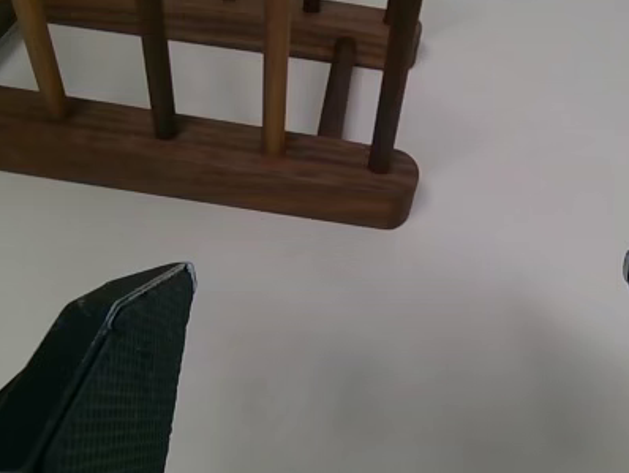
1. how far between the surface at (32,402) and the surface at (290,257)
~146 mm
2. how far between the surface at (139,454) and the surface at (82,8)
~269 mm
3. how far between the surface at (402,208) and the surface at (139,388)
~144 mm
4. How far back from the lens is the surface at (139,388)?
~80 mm
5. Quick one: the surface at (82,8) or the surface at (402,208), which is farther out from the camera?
the surface at (82,8)
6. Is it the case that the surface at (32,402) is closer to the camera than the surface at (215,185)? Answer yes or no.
yes
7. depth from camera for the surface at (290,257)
~208 mm
